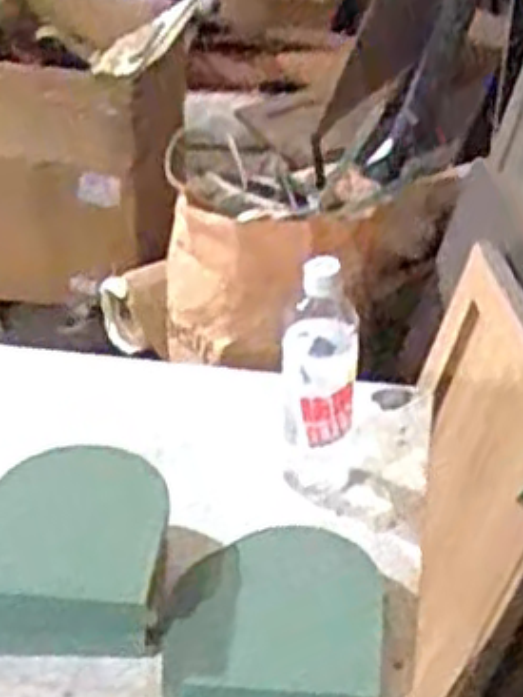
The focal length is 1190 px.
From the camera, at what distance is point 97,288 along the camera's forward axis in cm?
253.1

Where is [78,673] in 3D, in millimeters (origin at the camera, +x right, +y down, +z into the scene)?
(-141, 252, 935)

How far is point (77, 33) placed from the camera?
272.6cm

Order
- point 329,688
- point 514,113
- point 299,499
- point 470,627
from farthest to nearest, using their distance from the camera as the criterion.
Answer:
point 514,113 > point 470,627 > point 299,499 > point 329,688

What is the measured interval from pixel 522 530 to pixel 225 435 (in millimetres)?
390

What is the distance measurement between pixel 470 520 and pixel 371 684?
23.43 inches

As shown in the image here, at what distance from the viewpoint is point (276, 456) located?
1122 mm

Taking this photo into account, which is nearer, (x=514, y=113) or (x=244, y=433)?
(x=244, y=433)

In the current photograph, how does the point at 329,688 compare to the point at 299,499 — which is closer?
the point at 329,688

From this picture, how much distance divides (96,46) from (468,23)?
94.6 centimetres

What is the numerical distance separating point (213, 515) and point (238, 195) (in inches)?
34.70

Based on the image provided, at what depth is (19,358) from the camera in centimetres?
127.9

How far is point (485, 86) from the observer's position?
7.915 ft

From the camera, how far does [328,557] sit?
970 millimetres

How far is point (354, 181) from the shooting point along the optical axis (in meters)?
1.907

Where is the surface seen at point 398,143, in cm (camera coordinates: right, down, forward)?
(24.7, -36.7, 215.0)

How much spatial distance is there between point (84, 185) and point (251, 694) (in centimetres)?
157.4

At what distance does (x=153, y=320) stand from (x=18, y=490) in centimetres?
151.2

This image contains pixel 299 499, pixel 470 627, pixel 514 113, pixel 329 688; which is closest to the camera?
pixel 329 688

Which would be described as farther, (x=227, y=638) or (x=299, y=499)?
(x=299, y=499)

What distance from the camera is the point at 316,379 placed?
3.289 ft

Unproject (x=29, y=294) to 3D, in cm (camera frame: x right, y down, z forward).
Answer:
(-51.1, -11.9, 272.2)

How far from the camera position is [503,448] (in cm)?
142.4
